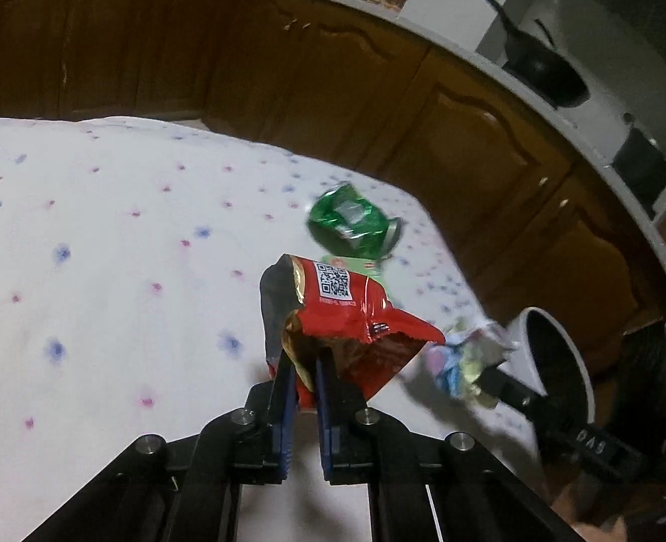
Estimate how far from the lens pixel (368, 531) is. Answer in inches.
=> 5.3 inches, roughly.
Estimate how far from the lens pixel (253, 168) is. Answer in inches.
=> 12.5 inches, roughly.
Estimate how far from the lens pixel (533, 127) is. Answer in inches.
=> 21.6 inches, roughly.
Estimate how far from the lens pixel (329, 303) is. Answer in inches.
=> 4.6 inches, roughly.
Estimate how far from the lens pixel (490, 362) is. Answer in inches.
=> 7.4 inches, roughly.
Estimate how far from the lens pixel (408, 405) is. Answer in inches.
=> 8.3 inches, roughly.
